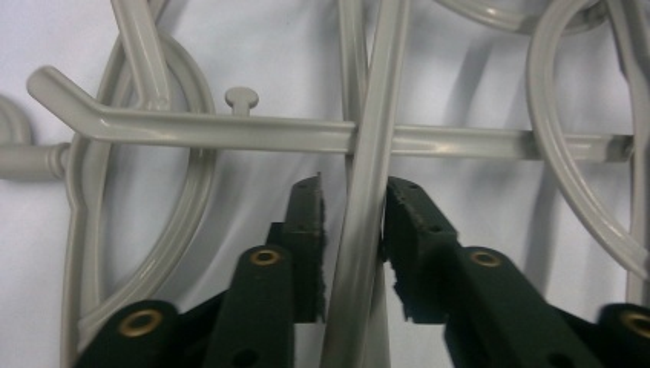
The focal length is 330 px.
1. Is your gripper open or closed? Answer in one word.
Open
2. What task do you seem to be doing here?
Picking up a grey plastic piece from a pile on a white surface.
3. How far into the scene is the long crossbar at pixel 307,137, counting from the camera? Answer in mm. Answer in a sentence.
From the look of it, the long crossbar at pixel 307,137 is 107 millimetres from the camera.
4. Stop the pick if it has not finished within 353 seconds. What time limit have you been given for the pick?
353 seconds
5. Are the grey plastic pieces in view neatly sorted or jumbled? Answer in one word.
Jumbled
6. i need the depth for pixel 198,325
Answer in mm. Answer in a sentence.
The range from the camera to pixel 198,325 is 64 millimetres.
